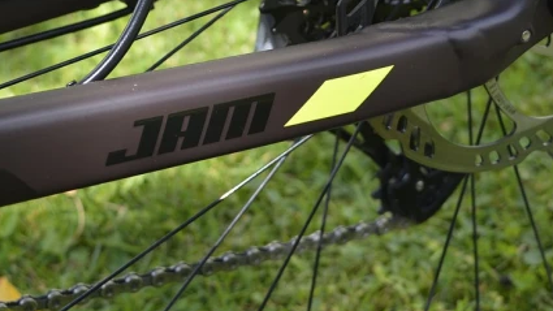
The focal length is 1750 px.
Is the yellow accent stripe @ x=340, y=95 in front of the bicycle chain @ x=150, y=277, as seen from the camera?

yes

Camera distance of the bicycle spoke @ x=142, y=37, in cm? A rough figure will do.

Depth: 74 cm.

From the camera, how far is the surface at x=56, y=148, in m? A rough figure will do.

Estimated at 0.62 m.

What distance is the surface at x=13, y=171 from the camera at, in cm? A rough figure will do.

61 cm or so.

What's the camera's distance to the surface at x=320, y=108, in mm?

Maybe 664 mm.

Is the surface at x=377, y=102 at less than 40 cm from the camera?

no

